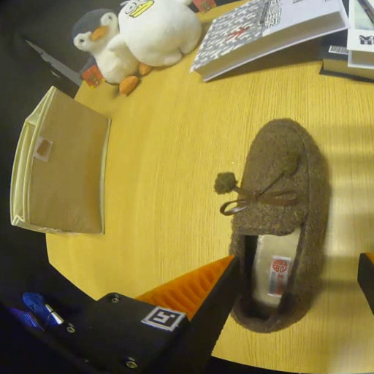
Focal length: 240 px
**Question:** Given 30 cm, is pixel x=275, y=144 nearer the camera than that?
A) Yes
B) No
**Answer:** A

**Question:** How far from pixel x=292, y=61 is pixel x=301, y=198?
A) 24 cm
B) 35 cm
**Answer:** A

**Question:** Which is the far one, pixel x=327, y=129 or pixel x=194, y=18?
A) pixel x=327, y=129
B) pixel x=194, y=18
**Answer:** B

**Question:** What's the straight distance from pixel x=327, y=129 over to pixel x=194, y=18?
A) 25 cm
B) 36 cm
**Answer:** B

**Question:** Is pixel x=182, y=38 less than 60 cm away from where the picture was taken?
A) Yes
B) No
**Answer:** A

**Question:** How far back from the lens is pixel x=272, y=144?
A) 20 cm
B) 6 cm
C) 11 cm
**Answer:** A

